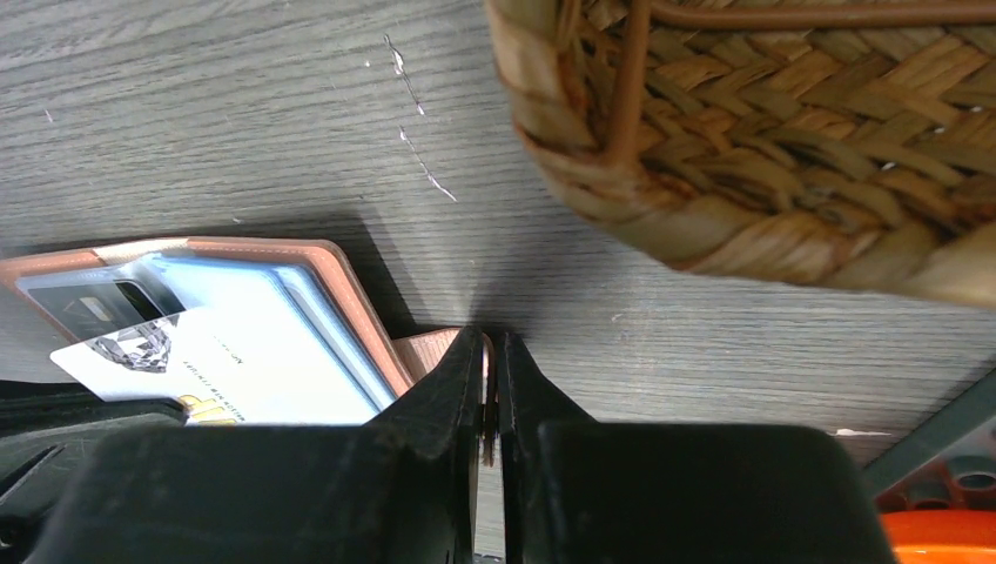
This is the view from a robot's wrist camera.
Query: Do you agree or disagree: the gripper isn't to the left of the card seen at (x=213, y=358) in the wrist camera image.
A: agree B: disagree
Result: A
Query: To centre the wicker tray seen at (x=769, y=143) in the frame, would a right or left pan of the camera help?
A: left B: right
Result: B
